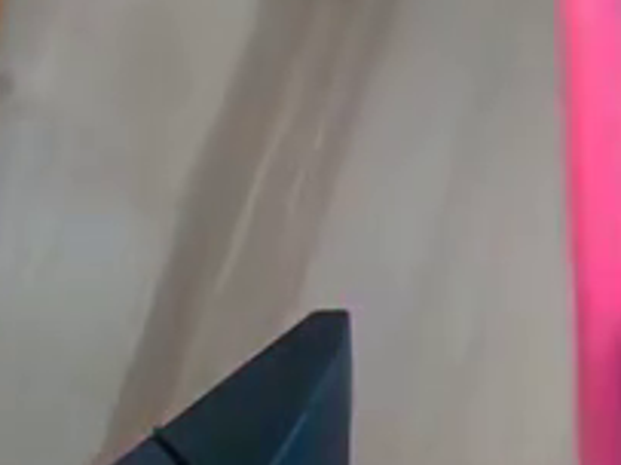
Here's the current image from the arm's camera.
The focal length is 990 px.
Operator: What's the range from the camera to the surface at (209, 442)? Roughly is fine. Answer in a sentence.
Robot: Looking through the camera, the surface at (209, 442) is about 0.08 m away.
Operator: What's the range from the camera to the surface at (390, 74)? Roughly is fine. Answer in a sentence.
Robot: Looking through the camera, the surface at (390, 74) is about 0.18 m away.
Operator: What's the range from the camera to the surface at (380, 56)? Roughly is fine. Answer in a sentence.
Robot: Looking through the camera, the surface at (380, 56) is about 0.18 m away.
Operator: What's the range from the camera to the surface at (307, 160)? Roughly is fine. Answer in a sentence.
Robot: Looking through the camera, the surface at (307, 160) is about 0.17 m away.
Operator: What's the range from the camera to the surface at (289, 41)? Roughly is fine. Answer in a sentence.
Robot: Looking through the camera, the surface at (289, 41) is about 0.17 m away.
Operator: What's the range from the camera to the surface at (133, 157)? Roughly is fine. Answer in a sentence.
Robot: Looking through the camera, the surface at (133, 157) is about 0.16 m away.
